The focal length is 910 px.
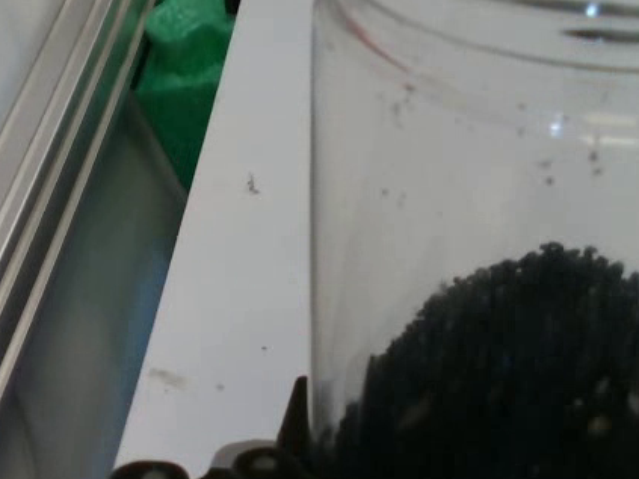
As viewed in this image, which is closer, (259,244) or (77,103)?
(259,244)

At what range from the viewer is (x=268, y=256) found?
0.483 m

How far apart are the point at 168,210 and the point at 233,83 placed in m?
0.388

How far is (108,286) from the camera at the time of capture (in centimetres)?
81.3

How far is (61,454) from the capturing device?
723mm

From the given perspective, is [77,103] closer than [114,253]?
Yes

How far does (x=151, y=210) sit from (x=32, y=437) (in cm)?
29.9

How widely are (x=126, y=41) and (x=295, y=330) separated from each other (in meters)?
0.397

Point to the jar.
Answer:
[515, 274]

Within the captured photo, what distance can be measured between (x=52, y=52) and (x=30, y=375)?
0.250 meters

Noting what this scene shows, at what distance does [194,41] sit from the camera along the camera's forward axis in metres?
0.746

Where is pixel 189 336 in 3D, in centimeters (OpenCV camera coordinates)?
(-6.6, 4.9, 46.1)

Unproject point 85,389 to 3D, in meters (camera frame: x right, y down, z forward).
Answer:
(-0.198, 0.127, 0.762)

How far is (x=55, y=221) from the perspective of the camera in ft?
2.050

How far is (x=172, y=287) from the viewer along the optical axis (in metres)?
0.486

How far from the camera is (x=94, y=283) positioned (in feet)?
2.590

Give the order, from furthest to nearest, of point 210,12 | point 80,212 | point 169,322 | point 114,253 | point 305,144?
point 114,253 → point 210,12 → point 80,212 → point 305,144 → point 169,322

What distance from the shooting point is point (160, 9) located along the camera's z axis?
2.543 feet
